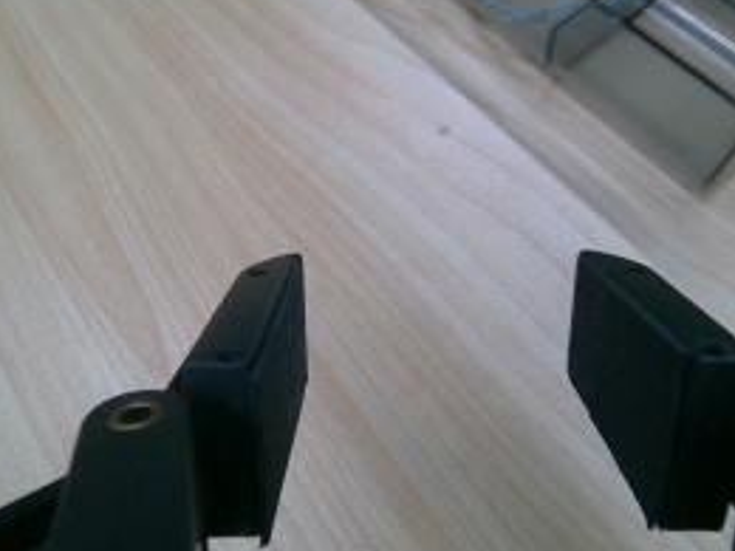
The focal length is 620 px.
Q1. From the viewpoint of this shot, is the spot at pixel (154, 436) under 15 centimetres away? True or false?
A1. true

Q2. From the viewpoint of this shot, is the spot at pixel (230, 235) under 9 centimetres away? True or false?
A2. false

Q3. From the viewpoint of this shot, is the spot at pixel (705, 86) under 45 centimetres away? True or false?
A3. true

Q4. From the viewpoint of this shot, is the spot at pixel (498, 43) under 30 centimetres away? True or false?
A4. true

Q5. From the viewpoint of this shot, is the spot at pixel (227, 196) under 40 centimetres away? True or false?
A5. true

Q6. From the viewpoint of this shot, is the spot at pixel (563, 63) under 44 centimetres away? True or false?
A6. true

